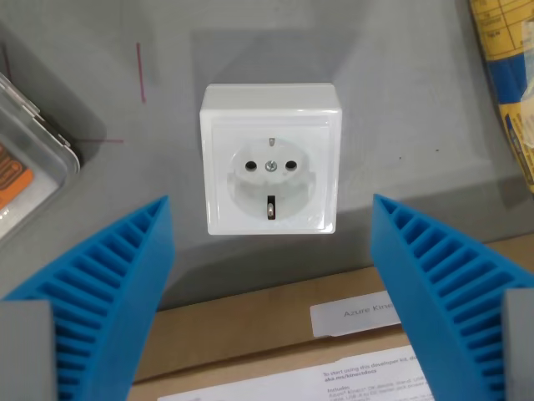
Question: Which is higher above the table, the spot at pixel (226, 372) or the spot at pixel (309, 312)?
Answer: the spot at pixel (226, 372)

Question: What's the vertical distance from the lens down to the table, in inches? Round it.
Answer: 10 inches

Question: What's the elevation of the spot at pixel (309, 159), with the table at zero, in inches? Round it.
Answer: 2 inches

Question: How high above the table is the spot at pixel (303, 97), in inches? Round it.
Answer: 1 inch

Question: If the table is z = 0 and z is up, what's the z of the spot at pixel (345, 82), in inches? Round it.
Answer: 0 inches

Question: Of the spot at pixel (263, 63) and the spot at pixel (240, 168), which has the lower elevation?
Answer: the spot at pixel (263, 63)

